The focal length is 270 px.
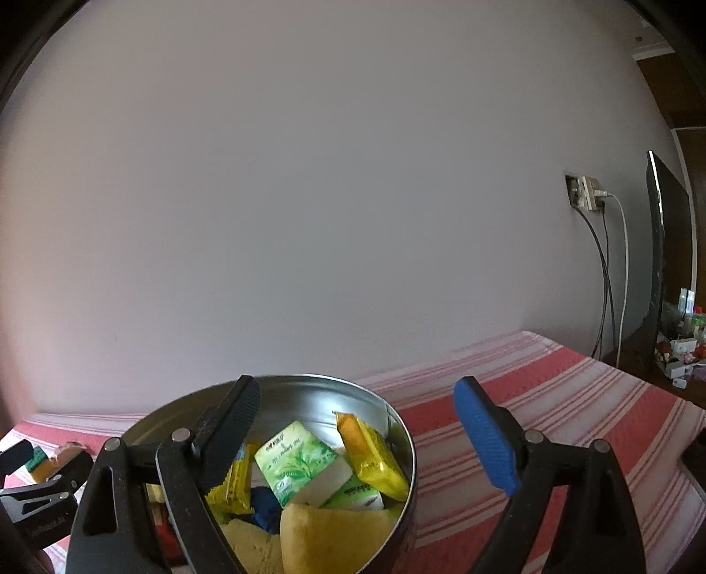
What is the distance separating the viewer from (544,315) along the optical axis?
1.393ft

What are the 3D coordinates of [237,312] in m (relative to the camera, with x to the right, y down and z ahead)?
(-0.155, 0.011, 0.339)

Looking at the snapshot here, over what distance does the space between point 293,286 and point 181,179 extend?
0.728ft

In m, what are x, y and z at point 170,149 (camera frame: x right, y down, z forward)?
(-0.258, -0.218, 0.272)

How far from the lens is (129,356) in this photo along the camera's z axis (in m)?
0.326

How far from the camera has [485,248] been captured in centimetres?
36.7

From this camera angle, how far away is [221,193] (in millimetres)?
301

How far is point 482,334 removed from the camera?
40.3 cm

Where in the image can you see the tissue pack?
[300,463]

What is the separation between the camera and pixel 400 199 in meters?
0.336

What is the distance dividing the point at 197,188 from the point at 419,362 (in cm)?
40.1

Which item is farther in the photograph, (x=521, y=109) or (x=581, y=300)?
(x=581, y=300)

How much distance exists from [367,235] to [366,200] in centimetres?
4.6

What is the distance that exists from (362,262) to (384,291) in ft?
0.158

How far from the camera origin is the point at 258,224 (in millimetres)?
318

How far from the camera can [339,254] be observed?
13.45 inches

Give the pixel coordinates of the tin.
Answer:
(374, 401)
